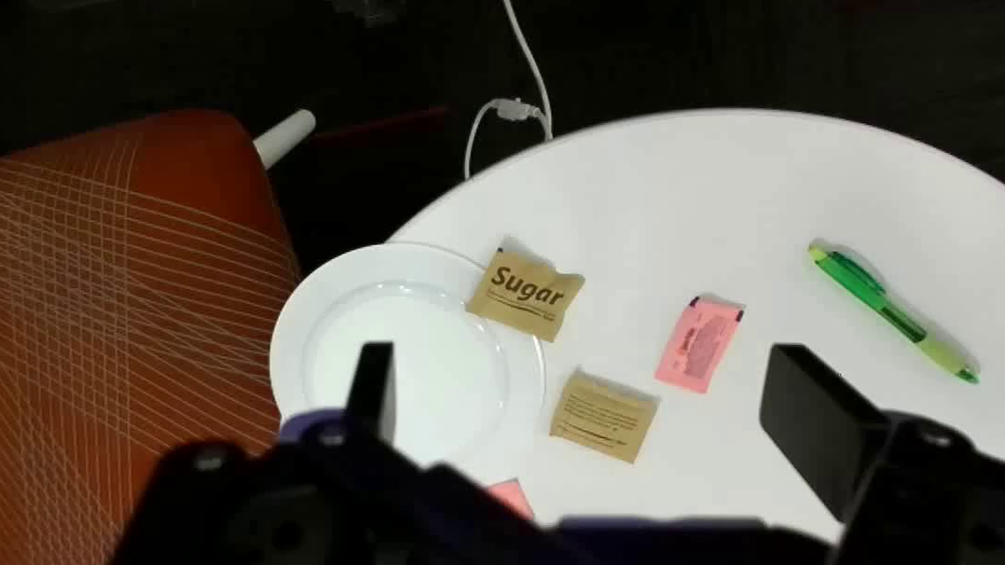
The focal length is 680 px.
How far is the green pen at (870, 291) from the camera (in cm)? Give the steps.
Real span: about 13.7 cm
Edge pixels: (812, 244), (978, 379)
Span in the image = sqrt((978 - 812)^2 + (379 - 244)^2) = 214 px
Depth = focal length * real span / span in the image = 680 * 13.7 / 214 = 43.5 cm
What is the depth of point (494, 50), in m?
1.073
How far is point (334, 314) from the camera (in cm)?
45.1
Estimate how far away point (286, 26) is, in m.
1.096
